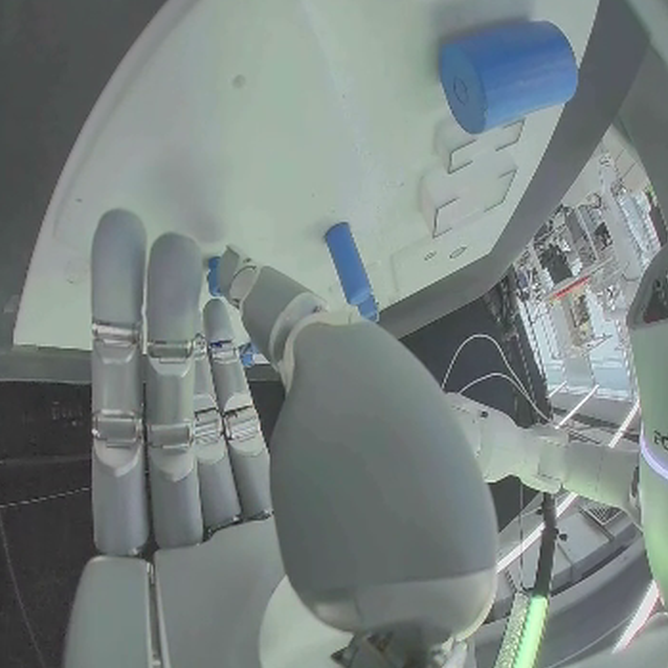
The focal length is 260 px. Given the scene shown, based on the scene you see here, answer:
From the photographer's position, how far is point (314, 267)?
0.699ft

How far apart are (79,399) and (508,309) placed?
51.05 inches

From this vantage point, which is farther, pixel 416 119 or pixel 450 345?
pixel 450 345

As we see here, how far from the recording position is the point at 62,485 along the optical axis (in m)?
0.373

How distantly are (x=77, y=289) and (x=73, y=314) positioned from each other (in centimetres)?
2.6

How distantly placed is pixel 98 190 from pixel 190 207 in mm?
47

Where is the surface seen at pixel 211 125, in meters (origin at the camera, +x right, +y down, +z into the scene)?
(-0.047, -0.070, 0.086)

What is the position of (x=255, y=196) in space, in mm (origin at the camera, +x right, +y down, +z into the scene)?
(-40, -61, 128)

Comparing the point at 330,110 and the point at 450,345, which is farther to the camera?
the point at 450,345

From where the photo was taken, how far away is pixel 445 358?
0.747m

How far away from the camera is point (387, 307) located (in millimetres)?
395

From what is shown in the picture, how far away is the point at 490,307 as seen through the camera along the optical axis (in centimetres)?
76.1

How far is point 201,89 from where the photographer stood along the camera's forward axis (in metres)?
0.072

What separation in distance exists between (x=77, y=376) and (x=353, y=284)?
27.4 cm

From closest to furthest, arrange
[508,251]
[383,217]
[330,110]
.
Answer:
[330,110]
[383,217]
[508,251]

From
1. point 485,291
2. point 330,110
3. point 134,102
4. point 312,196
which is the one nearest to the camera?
point 134,102

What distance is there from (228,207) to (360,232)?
0.340 ft

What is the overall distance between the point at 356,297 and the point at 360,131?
73 mm

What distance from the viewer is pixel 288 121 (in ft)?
0.327

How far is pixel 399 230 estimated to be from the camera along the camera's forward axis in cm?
21.2

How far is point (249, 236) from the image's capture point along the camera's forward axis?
15.3 centimetres

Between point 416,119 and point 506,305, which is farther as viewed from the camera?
point 506,305

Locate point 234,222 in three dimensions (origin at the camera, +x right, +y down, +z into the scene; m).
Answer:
(-0.056, -0.053, 0.138)
